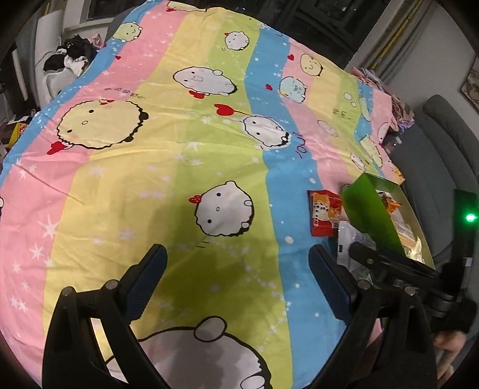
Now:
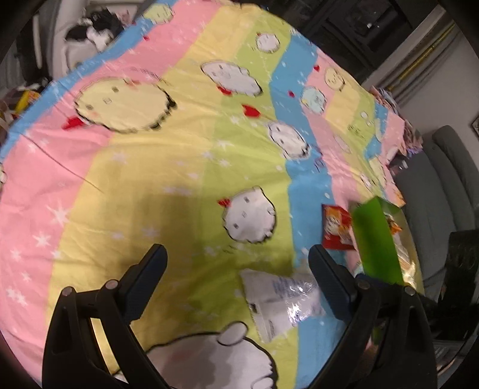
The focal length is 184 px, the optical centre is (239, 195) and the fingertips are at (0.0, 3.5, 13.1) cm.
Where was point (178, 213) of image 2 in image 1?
[151, 214]
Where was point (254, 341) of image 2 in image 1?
[236, 337]
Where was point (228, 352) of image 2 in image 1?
[208, 348]
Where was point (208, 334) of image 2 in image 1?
[183, 330]
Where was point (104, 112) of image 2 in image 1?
[82, 133]
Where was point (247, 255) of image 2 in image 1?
[221, 248]
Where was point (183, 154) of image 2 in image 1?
[155, 160]
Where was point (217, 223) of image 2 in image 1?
[190, 220]
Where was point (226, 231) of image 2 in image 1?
[199, 227]
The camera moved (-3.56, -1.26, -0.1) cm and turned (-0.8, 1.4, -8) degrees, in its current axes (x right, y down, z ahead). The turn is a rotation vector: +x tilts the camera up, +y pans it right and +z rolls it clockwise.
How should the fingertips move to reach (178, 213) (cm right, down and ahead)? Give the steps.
In image 1: (151, 214)
Lens distortion: too large to triangulate
Estimated depth ≈ 16.5 cm
Right of the camera ≈ -5.8 cm
Down from the camera ≈ 1.6 cm
Offset = (right, down, depth) - fingertips = (-5.8, 1.6, 16.5) - (0.0, 3.5, 13.1) = (-5.8, -1.9, 3.4) cm
Between the fingers? no
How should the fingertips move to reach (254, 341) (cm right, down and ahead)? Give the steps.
In image 1: (236, 337)
Lens distortion: too large to triangulate
Estimated depth ≈ 12.5 cm
Right of the camera ≈ 1.3 cm
Down from the camera ≈ 13.1 cm
Offset = (right, down, depth) - fingertips = (1.3, 13.1, 12.5) - (0.0, 3.5, 13.1) = (1.3, 9.6, -0.6) cm
Between the fingers? no
